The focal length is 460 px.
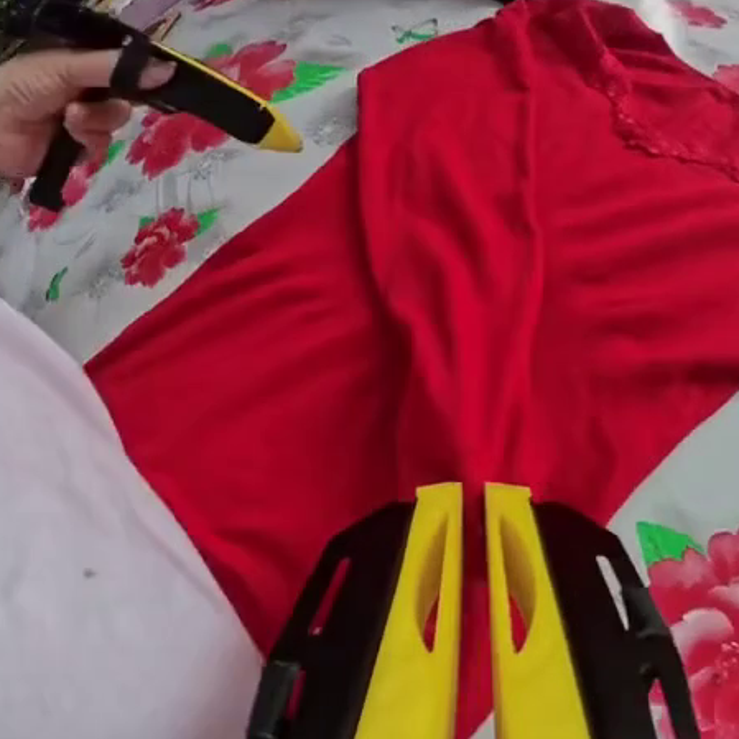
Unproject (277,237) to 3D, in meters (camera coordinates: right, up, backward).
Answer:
(-0.069, 0.098, -0.345)

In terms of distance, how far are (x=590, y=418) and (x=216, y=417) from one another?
230mm

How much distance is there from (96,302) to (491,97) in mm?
377

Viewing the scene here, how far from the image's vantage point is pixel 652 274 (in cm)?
25.2

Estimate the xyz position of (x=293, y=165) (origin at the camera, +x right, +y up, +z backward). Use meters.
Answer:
(-0.067, 0.176, -0.389)

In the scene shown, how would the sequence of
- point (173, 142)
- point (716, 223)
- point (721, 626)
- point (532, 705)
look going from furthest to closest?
point (173, 142)
point (716, 223)
point (721, 626)
point (532, 705)

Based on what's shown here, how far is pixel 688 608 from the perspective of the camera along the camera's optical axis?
18.2cm

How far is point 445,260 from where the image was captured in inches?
11.51

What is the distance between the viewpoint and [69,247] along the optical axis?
0.47 meters

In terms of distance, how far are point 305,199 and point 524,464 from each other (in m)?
0.25

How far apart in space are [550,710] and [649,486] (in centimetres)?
20.7

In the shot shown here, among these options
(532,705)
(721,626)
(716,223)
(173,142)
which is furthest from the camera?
(173,142)

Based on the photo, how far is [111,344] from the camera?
35.9 centimetres

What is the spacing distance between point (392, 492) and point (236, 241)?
233 mm

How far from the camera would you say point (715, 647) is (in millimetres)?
168

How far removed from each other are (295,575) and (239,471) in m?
0.07

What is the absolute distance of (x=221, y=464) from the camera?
0.932 feet

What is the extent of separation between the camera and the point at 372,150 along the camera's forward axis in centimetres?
35.1

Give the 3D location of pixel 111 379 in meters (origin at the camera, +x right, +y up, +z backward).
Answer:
(-0.204, 0.002, -0.345)

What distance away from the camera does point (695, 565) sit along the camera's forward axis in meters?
0.19

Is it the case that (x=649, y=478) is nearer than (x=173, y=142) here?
Yes

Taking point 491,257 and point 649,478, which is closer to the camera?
point 649,478
